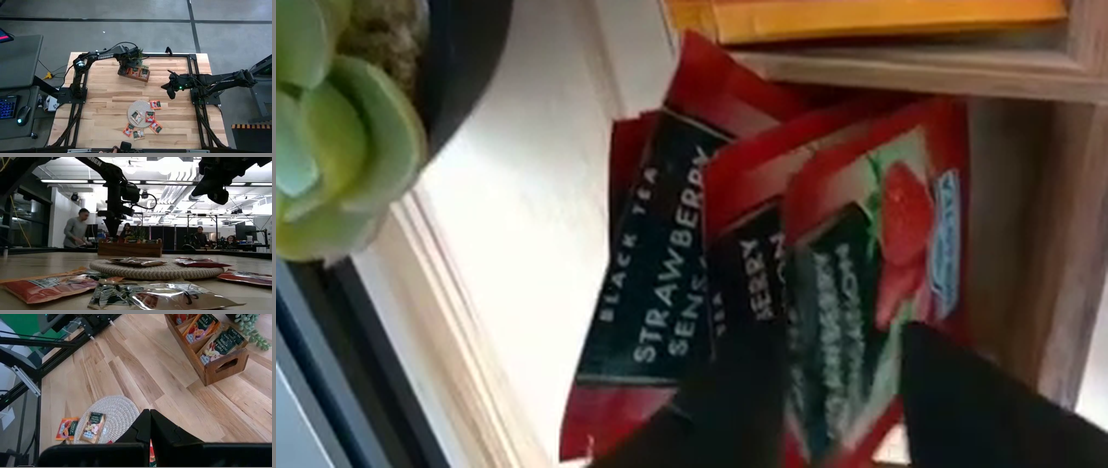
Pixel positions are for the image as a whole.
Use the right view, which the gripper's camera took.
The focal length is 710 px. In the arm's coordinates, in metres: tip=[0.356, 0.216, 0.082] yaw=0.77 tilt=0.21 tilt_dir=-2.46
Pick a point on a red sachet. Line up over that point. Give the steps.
Red sachet: at (851, 425)
Where the gripper would land: (855, 357)
Offset right in the picture ≈ 0.000 m
Offset up in the picture ≈ -0.011 m
Picture right, in the arm's axes = (cos(yaw), sin(yaw)) = (cos(0.77), sin(0.77)) = (0.718, 0.696)
Picture up, in the arm's axes = (-sin(yaw), cos(yaw)) = (-0.696, 0.718)
Move = offset right × picture right + offset up × picture up = 0.000 × (0.718, 0.696) + (-0.011) × (-0.696, 0.718) = (0.008, -0.008) m
Target = tip + move = (0.356, 0.216) + (0.008, -0.008) = (0.364, 0.208) m
Distance to move = √(0.008² + (-0.008)²) = 0.011 m
Lined up to begin with (within 0.02 m)? 0.011 < 0.02, so yes
